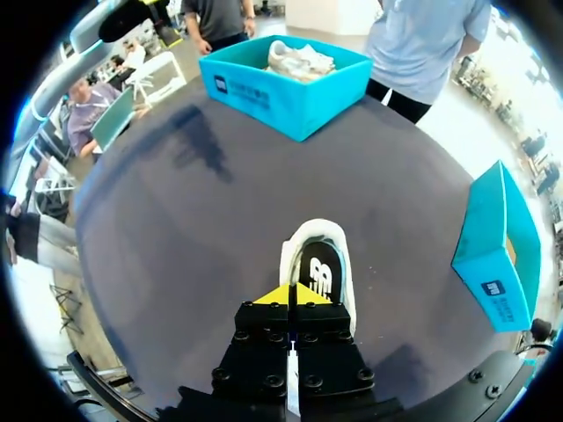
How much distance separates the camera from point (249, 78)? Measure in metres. 0.285
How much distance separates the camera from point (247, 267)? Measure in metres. 0.267
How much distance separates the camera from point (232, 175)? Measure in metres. 0.328
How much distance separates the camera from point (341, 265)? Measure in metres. 0.178
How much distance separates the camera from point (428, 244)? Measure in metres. 0.284
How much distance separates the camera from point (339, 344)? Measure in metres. 0.062
